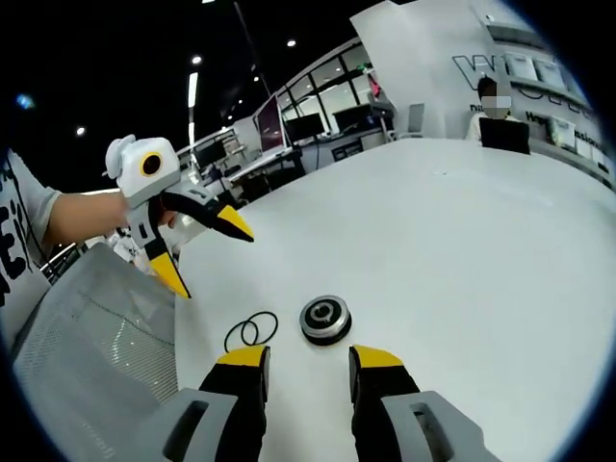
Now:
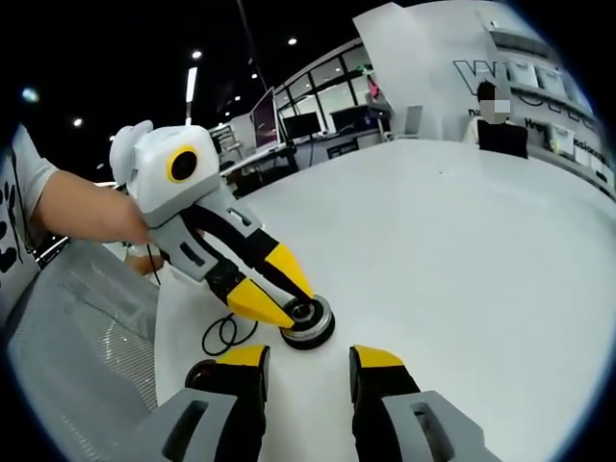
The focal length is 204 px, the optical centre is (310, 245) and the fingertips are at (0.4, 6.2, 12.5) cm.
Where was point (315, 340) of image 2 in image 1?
[333, 337]
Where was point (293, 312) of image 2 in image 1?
[313, 312]
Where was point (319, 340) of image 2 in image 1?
[335, 338]
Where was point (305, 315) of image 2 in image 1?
[325, 314]
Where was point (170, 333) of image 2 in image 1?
[191, 335]
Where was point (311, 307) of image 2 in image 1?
[330, 307]
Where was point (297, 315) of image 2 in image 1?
[318, 314]
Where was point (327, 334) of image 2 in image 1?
[343, 333]
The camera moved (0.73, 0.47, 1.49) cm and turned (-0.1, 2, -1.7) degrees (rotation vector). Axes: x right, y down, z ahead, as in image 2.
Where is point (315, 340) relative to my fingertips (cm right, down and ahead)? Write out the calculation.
Same point in image 1: (333, 337)
Lens distortion: small
Corrected for the turn = (333, 337) rotated by (0.1, -2, 1.7) degrees = (323, 337)
Shift in x = 323 - 315 = 8 px, too small to triangulate
Depth by eye ≈ 13.3 cm
Right of the camera ≈ 0.4 cm
Down from the camera ≈ 6.7 cm
Offset = (right, down, depth) - fingertips = (0.4, 6.7, 13.3) - (0.4, 6.2, 12.5) = (0.0, 0.5, 0.8) cm
Between the fingers? maybe
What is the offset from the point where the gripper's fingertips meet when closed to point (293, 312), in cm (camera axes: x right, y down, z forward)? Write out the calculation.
Same point in image 1: (313, 312)
Lens distortion: too large to triangulate
Depth by eye ≈ 14.7 cm
Right of the camera ≈ -1.3 cm
Down from the camera ≈ 5.0 cm
Offset = (right, down, depth) - fingertips = (-1.3, 5.0, 14.7) - (0.4, 6.2, 12.5) = (-1.7, -1.2, 2.2) cm
Between the fingers? no
